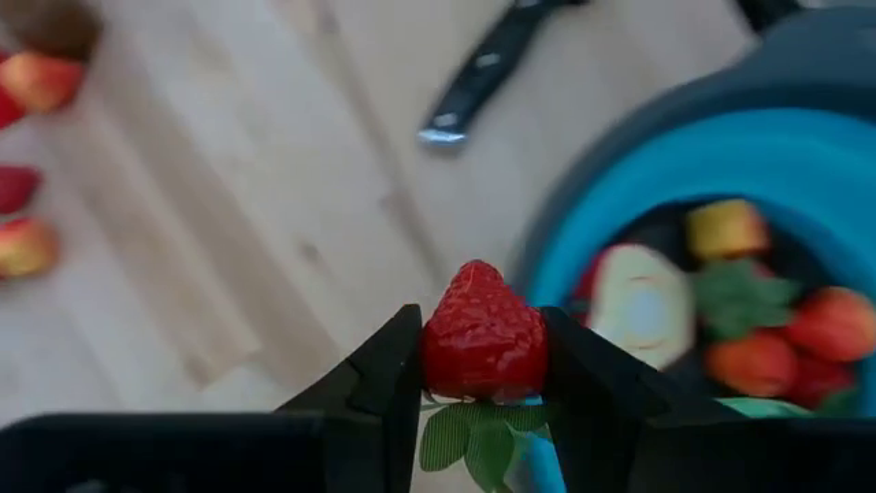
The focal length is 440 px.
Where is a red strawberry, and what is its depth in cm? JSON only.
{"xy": [485, 340], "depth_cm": 8.9}
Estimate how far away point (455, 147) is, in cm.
22.8
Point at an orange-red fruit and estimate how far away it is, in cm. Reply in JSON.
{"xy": [753, 362], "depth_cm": 19.2}
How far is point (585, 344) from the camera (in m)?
0.08
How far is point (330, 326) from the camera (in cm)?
26.7
